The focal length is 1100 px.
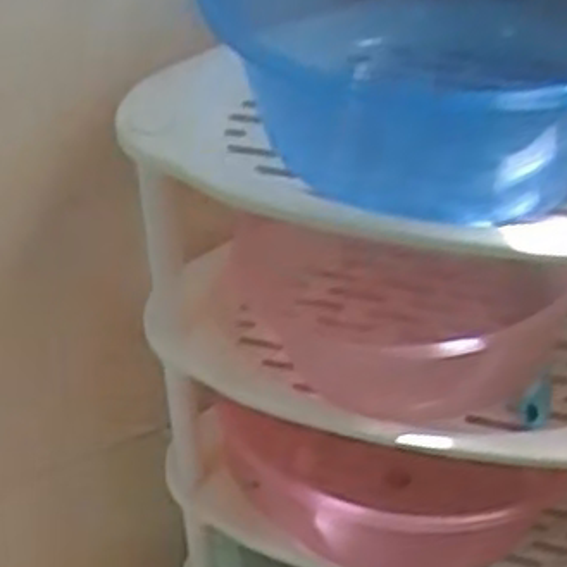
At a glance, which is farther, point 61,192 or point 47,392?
point 47,392

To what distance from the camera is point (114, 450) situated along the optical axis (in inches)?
44.14

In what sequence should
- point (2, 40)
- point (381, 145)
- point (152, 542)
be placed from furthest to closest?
1. point (152, 542)
2. point (381, 145)
3. point (2, 40)

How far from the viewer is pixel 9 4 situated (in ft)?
2.564

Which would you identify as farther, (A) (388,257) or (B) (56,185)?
(A) (388,257)

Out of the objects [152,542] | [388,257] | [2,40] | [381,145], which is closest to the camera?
[2,40]

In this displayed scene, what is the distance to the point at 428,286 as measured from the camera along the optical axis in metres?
1.016

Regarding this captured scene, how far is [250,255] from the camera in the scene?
40.15 inches

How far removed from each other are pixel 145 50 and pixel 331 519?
40.6 centimetres

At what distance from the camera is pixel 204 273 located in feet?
3.301

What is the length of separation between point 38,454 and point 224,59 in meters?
0.445

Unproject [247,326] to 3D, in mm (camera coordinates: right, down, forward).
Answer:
(-33, 39, 996)

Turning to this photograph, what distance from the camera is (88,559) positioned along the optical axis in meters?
1.171

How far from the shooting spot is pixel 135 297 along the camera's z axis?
103.0cm

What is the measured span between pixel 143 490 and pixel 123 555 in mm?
88

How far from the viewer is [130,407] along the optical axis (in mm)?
1103

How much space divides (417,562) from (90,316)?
14.66 inches

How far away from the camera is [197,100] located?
2.873 ft

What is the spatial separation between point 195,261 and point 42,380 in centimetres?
19.4

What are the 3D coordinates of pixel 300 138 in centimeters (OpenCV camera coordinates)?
(1.3, -11.3, 88.3)

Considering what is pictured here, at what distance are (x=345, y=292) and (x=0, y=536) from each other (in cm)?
44.0

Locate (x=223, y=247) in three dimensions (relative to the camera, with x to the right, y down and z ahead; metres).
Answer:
(-0.055, -0.033, 1.012)

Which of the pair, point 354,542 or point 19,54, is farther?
point 354,542
